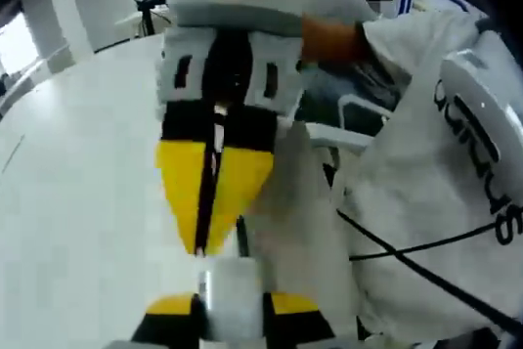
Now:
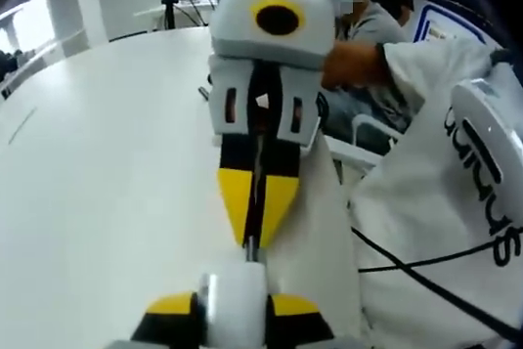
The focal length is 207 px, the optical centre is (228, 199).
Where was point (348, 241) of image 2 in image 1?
[340, 233]
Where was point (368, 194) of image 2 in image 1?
[360, 178]
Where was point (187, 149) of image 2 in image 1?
hidden
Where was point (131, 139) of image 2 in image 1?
[119, 150]
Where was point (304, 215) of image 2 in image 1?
[288, 210]
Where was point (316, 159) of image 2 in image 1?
[299, 152]
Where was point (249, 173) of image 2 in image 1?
moved
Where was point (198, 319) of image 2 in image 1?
on the gripper
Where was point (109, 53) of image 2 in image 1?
[94, 64]
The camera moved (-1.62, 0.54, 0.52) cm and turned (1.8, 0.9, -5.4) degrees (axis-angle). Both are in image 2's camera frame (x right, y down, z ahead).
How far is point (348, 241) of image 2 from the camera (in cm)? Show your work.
In image 1: (340, 233)
Lens distortion: too large to triangulate
Estimated depth ≈ 14.8 cm
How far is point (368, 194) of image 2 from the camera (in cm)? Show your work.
In image 1: (360, 178)
Lens distortion: too large to triangulate
Estimated depth ≈ 33.4 cm
